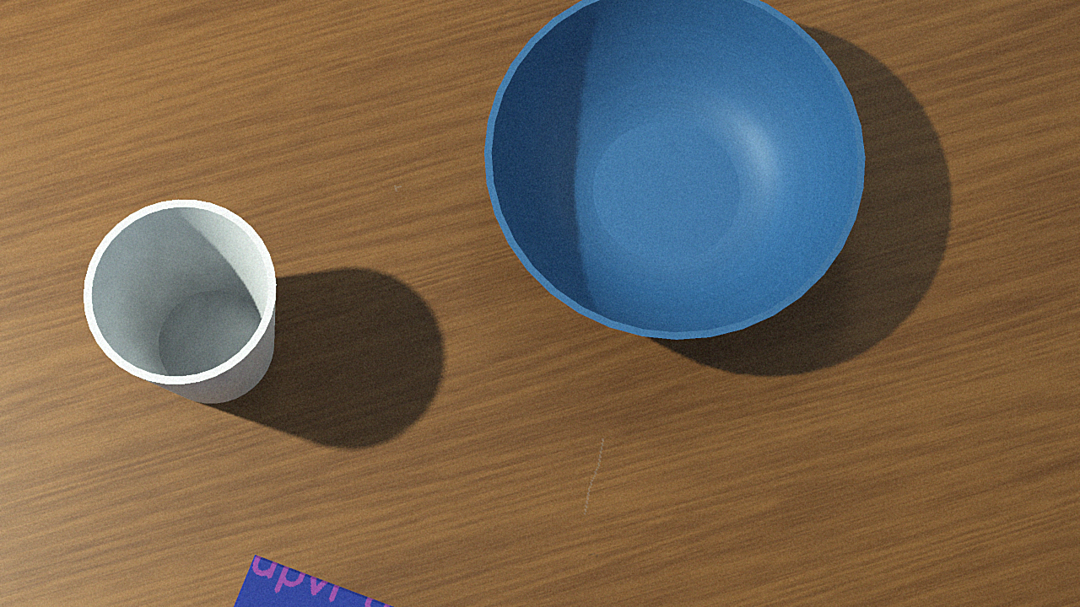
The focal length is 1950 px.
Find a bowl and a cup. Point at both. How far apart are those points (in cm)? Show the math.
Bowl: pixel (674, 163), depth ≈ 84.8 cm
Cup: pixel (185, 300), depth ≈ 83.0 cm
Offset in the image plane ≈ 21.8 cm
Depth offset = 84.8 - 83.0 = 1.8 cm
Distance = √(offset in the image plane² + depth offset²) = √(21.8² + 1.8²) = 21.9 cm
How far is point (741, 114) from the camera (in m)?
0.849
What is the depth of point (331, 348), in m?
0.829
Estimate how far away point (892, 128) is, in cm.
85.8
